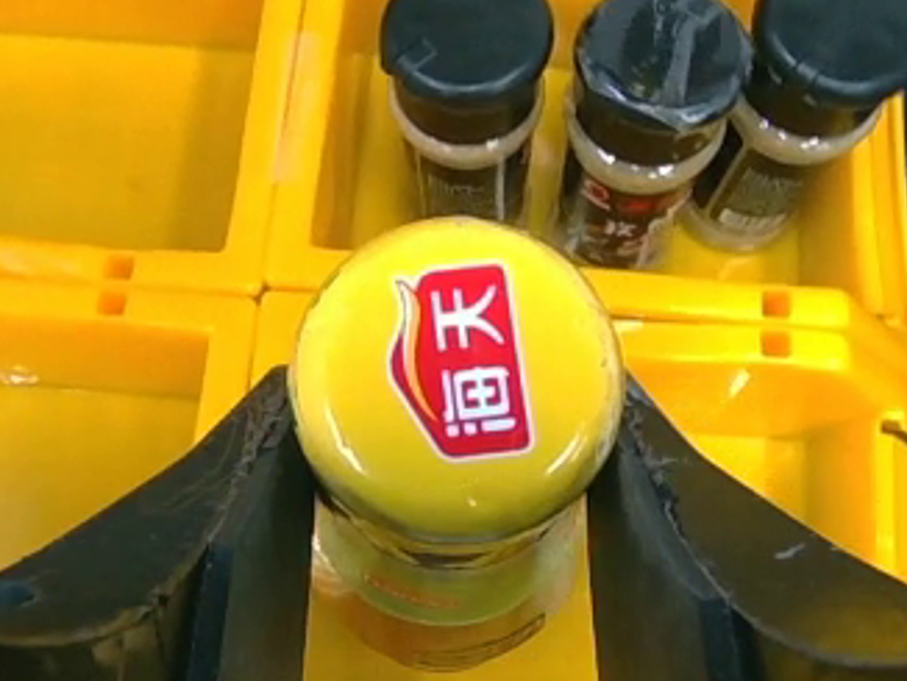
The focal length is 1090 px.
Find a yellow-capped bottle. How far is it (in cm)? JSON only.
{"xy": [460, 362], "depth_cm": 10.5}
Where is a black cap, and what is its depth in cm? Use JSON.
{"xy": [466, 23], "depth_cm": 25.1}
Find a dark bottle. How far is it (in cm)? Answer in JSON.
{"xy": [836, 18], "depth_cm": 25.2}
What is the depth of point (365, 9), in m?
0.322
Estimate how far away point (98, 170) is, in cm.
35.4
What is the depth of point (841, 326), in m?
0.259
